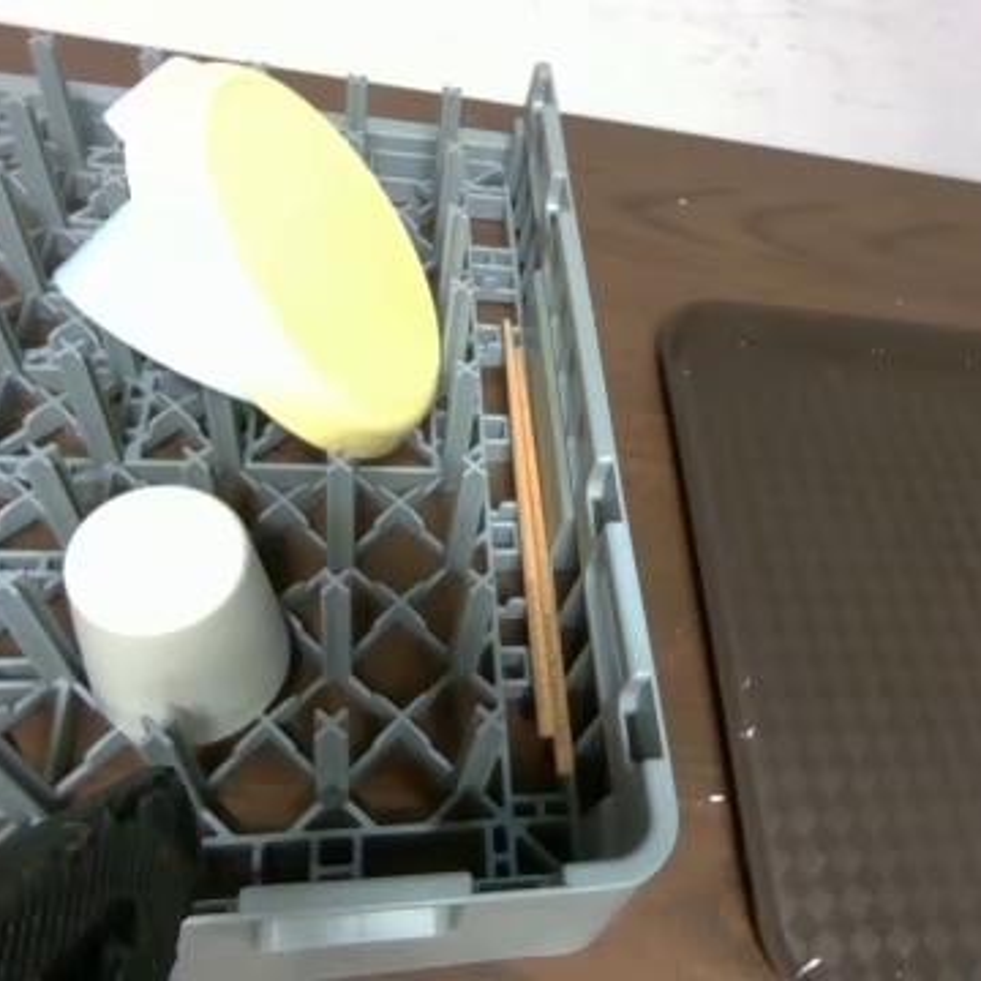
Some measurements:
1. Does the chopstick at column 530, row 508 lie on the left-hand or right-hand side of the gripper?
Left.
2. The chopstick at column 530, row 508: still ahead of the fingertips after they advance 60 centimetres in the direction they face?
No.
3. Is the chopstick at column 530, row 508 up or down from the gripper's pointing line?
Down.
